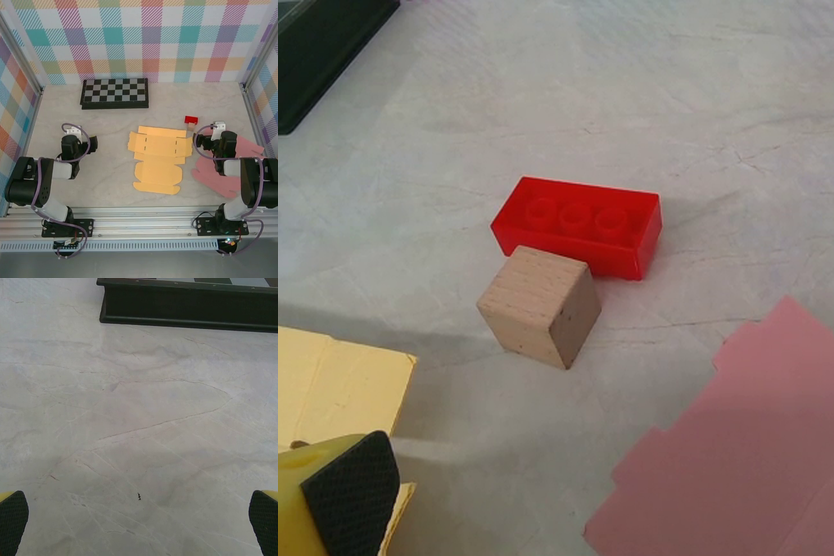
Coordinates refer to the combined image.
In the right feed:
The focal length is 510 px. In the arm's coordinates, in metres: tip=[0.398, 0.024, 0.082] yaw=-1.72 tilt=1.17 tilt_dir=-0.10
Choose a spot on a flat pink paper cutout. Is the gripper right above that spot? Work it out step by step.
Flat pink paper cutout: pixel (805, 459)
Where the gripper would land: (663, 535)
Error right in the image ≈ 0.043 m
Error up in the image ≈ 0.020 m
Image right, in the arm's axes = (cos(yaw), sin(yaw)) = (cos(-1.72), sin(-1.72)) = (-0.149, -0.989)
Image up, in the arm's axes = (-sin(yaw), cos(yaw)) = (0.989, -0.149)
Move = error right × image right + error up × image up = 0.043 × (-0.149, -0.989) + 0.020 × (0.989, -0.149) = (0.013, -0.046) m
Target = tip + move = (0.398, 0.024) + (0.013, -0.046) = (0.411, -0.022) m
Length of the move = √(0.013² + (-0.046)²) = 0.048 m
Lined up (within 0.02 m)? 0.048 ≥ 0.02, so no
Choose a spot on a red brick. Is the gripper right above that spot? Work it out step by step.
Red brick: pixel (576, 223)
Where the gripper would land: (663, 535)
Error right in the image ≈ -0.029 m
Error up in the image ≈ 0.110 m
Image right, in the arm's axes = (cos(yaw), sin(yaw)) = (cos(-1.72), sin(-1.72)) = (-0.149, -0.989)
Image up, in the arm's axes = (-sin(yaw), cos(yaw)) = (0.989, -0.149)
Move = error right × image right + error up × image up = -0.029 × (-0.149, -0.989) + 0.110 × (0.989, -0.149) = (0.113, 0.012) m
Target = tip + move = (0.398, 0.024) + (0.113, 0.012) = (0.511, 0.036) m
Length of the move = √(0.113² + 0.012²) = 0.114 m
Lined up (within 0.02 m)? 0.114 ≥ 0.02, so no
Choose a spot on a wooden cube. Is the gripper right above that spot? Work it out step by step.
Wooden cube: pixel (539, 305)
Where the gripper would land: (663, 535)
Error right in the image ≈ -0.038 m
Error up in the image ≈ 0.068 m
Image right, in the arm's axes = (cos(yaw), sin(yaw)) = (cos(-1.72), sin(-1.72)) = (-0.149, -0.989)
Image up, in the arm's axes = (-sin(yaw), cos(yaw)) = (0.989, -0.149)
Move = error right × image right + error up × image up = -0.038 × (-0.149, -0.989) + 0.068 × (0.989, -0.149) = (0.073, 0.027) m
Target = tip + move = (0.398, 0.024) + (0.073, 0.027) = (0.471, 0.051) m
Length of the move = √(0.073² + 0.027²) = 0.078 m
Lined up (within 0.02 m)? 0.078 ≥ 0.02, so no
